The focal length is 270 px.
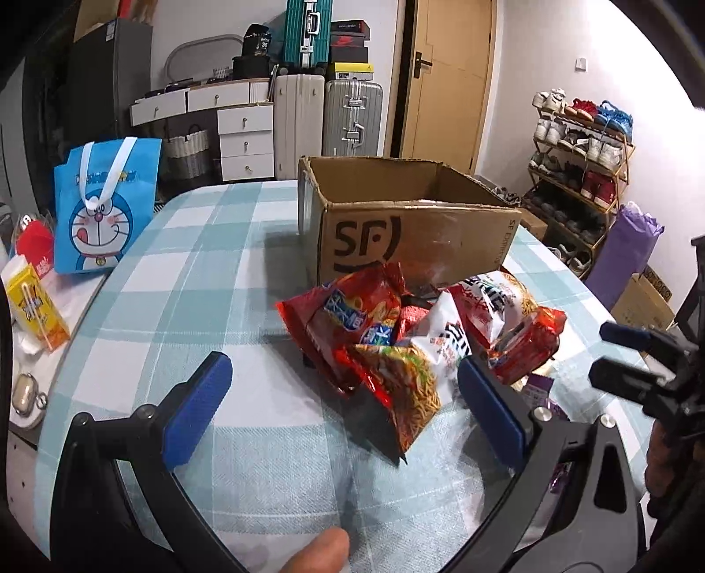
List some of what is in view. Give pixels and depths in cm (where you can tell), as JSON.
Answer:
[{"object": "open cardboard box", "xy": [410, 221], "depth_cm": 25.9}, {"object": "yellow carton", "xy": [35, 309]}, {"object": "shoe rack", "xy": [581, 163]}, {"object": "table", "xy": [198, 273], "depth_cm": 35.9}, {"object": "blue Doraemon bag", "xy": [103, 207]}]

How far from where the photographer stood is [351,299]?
20.8 centimetres

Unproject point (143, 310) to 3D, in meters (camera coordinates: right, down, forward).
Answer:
(-0.269, 0.045, 0.289)

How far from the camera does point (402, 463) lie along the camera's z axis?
18.4cm

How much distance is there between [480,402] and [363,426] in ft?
0.503

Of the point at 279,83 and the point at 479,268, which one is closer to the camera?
the point at 479,268

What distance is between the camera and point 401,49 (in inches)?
77.96

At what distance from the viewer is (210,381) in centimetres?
8.9

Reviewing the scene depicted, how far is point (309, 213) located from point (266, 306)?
0.124 meters

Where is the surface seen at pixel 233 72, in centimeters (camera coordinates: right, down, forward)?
(-87.1, -160.5, 154.8)

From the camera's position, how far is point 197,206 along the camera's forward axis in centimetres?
54.1

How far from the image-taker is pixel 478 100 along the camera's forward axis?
2.345 meters

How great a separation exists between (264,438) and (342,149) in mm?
2008

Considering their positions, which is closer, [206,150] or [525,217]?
[525,217]

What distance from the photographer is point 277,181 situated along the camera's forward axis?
67.2 cm

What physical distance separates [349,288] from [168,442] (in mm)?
168

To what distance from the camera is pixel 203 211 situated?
1.707 ft
